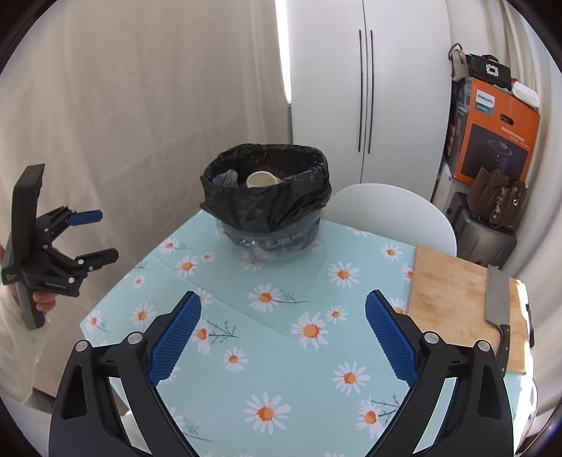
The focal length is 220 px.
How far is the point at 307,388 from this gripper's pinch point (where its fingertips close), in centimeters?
22.8

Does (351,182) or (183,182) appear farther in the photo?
(351,182)

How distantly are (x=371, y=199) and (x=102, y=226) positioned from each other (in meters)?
0.818

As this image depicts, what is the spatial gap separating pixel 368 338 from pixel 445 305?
0.169 metres

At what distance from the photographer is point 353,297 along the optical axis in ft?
1.206

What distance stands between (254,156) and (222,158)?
8.5 centimetres

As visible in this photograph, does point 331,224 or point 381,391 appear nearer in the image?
point 381,391

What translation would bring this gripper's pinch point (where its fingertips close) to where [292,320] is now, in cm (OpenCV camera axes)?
(1.9, 10.9, 21.6)

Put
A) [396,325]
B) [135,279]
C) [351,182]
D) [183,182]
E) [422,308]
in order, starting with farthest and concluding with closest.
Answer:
1. [351,182]
2. [183,182]
3. [135,279]
4. [422,308]
5. [396,325]

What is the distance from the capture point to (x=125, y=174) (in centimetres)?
54.5

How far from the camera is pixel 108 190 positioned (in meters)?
0.503

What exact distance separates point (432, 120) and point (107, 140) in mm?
1475

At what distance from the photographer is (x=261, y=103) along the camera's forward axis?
101.4 centimetres

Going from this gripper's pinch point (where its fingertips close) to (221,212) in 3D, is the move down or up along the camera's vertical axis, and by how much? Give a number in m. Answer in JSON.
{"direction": "up", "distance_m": 0.073}

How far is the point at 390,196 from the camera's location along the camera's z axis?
527mm

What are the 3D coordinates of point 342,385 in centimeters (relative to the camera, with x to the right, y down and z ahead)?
(9.0, 22.2, 25.0)

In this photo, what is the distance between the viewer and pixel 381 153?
3.821ft

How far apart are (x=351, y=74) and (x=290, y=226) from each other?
1145 mm

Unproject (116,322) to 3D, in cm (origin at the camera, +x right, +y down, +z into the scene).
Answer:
(-35.3, 19.1, 33.6)

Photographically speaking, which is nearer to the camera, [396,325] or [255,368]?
[396,325]

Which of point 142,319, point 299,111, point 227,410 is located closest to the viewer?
point 227,410

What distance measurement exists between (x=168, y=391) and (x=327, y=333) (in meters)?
0.282

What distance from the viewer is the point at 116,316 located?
1.143ft

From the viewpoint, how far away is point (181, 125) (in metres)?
0.671

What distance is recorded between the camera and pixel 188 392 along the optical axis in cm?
24.7

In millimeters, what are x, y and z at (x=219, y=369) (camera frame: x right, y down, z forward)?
(-96, 213, 281)

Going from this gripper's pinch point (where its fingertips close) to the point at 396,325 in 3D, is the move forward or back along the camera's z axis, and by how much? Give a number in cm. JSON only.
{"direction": "back", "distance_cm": 5.2}
